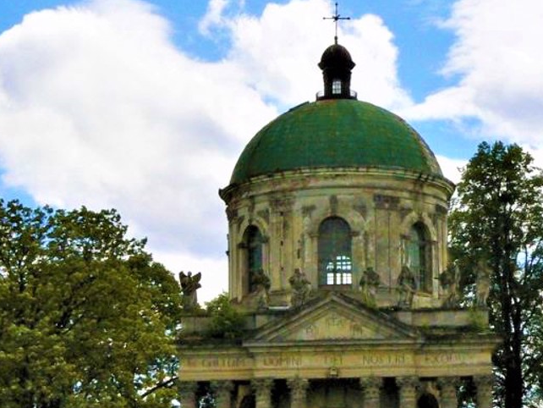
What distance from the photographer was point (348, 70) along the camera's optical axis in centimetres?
6751

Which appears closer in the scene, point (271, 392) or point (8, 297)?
point (8, 297)

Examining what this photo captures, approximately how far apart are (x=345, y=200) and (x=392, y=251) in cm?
286

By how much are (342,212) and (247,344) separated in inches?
306

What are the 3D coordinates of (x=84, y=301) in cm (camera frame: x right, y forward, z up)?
(-537, 4271, -280)

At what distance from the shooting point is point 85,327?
4190cm

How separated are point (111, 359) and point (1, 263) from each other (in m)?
4.23

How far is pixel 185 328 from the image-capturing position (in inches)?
2342

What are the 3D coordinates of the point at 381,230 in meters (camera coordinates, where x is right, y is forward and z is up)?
(4.55, 61.55, -1.10)

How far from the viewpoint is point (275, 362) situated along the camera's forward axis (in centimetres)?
5707

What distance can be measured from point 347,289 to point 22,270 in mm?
20866

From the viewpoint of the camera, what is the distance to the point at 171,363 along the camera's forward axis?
65451 mm

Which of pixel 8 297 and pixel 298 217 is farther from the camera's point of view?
pixel 298 217

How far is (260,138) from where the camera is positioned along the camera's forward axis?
64.8 m

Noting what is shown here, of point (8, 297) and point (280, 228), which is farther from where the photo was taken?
point (280, 228)

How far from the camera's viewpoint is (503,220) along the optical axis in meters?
65.7

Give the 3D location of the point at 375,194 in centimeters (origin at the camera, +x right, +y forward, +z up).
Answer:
(428, 6176, 40)

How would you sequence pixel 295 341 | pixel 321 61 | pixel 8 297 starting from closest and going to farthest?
pixel 8 297 → pixel 295 341 → pixel 321 61

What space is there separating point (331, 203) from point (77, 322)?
68.5 ft

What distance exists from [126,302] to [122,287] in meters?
0.55

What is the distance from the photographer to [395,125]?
64100 mm

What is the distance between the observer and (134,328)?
42.4m

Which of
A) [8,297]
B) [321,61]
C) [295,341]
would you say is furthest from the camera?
[321,61]
